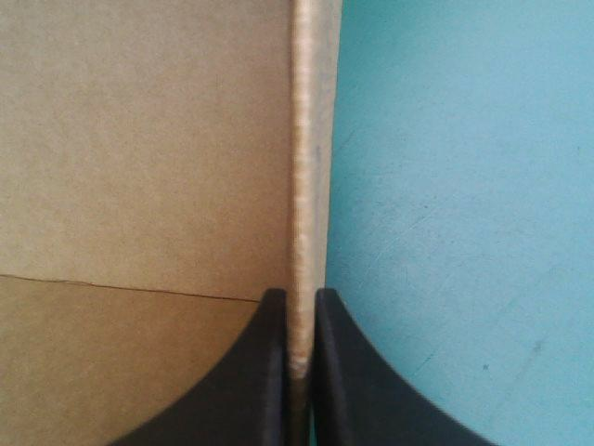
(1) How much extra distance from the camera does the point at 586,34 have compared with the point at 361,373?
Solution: 27.4 centimetres
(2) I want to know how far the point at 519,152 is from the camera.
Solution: 34.3 centimetres
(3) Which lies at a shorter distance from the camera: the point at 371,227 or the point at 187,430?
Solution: the point at 187,430
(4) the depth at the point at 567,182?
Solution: 33.5 centimetres
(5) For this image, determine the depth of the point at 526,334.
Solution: 31.8 centimetres
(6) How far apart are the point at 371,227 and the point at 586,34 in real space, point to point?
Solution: 22.1 centimetres
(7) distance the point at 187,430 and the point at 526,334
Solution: 31.5 centimetres
